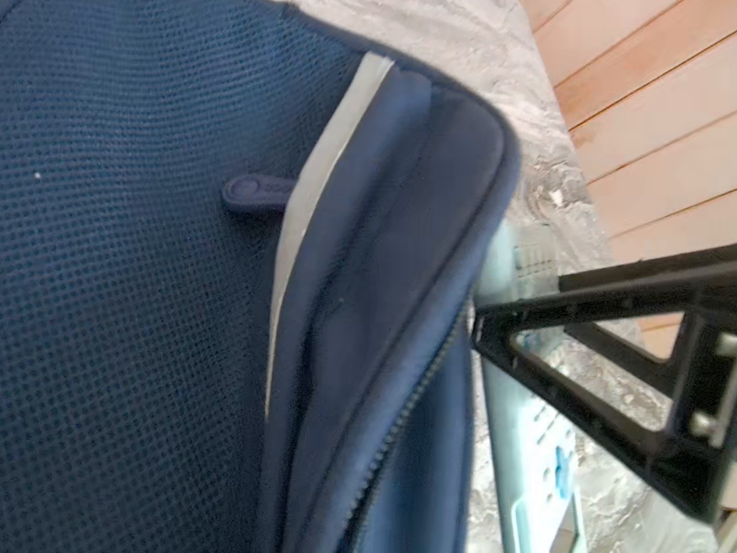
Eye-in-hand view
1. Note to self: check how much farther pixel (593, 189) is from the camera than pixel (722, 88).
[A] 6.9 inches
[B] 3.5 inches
B
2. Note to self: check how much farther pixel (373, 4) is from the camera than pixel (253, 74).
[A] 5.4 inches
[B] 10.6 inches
B
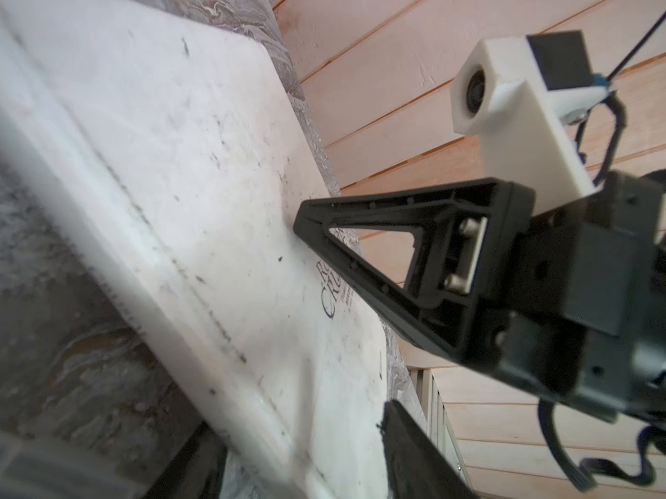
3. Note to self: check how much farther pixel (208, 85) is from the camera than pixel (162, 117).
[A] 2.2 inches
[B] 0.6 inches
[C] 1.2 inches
C
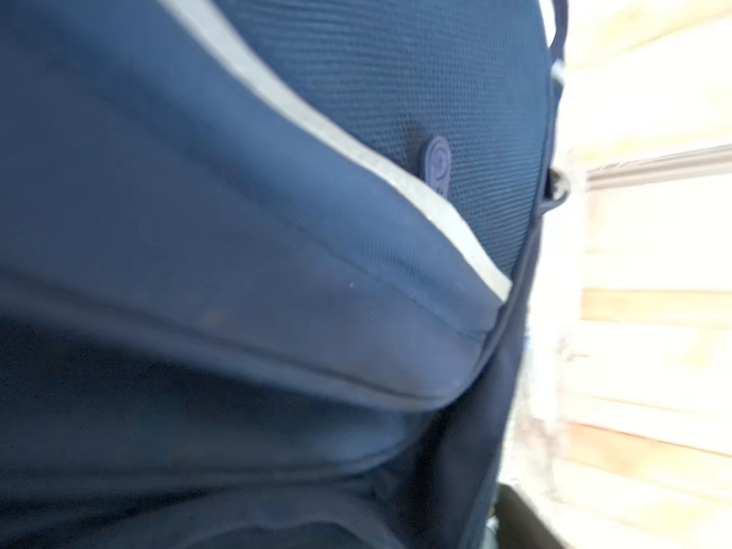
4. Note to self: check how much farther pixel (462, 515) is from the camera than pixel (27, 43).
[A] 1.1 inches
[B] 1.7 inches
B
